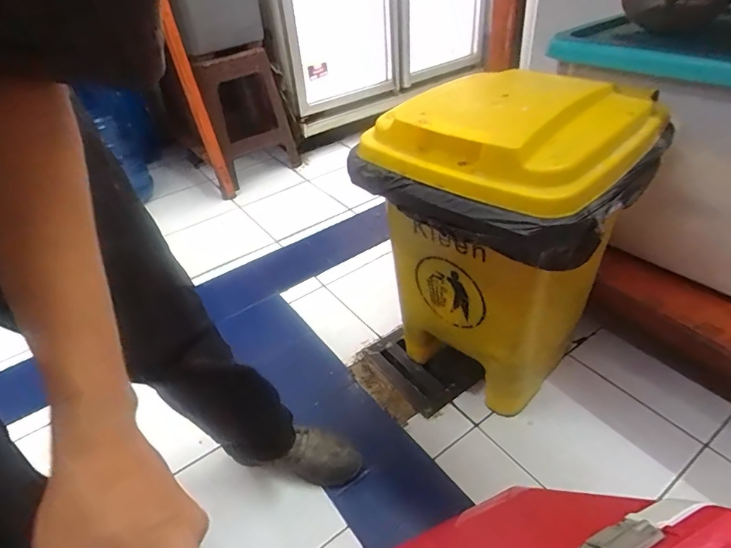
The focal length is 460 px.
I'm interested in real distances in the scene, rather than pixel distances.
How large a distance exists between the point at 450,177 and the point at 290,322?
73.7 cm

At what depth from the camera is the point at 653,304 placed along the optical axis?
104.0 centimetres

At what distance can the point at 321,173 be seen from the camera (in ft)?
6.232

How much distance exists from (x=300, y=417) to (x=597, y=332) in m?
0.738

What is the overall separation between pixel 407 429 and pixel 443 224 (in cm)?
49.7

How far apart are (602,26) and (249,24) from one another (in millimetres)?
1179

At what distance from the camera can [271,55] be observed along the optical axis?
177.7cm

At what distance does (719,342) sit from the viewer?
0.942m

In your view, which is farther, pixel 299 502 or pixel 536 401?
pixel 536 401

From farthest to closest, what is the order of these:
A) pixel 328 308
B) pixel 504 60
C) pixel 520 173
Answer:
pixel 328 308 → pixel 504 60 → pixel 520 173

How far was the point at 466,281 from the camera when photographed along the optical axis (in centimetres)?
82.0

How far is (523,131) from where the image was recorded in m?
1.096

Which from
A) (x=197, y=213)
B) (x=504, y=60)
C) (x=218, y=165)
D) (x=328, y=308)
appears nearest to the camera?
(x=504, y=60)

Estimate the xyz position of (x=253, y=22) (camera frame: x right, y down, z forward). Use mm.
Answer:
(-410, -918, 1692)

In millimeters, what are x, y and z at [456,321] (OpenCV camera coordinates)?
(178, 93, 902)

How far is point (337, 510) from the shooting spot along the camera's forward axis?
33.64 inches

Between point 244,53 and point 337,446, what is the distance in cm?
147.5

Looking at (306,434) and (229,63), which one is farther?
(229,63)

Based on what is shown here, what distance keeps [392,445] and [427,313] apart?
0.928 ft

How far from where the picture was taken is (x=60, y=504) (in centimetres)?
23.6

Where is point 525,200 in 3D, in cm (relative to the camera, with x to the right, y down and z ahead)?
(21.0, -9.6, 60.8)

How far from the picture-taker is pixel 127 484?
24.9 cm

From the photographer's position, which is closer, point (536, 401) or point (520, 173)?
point (520, 173)
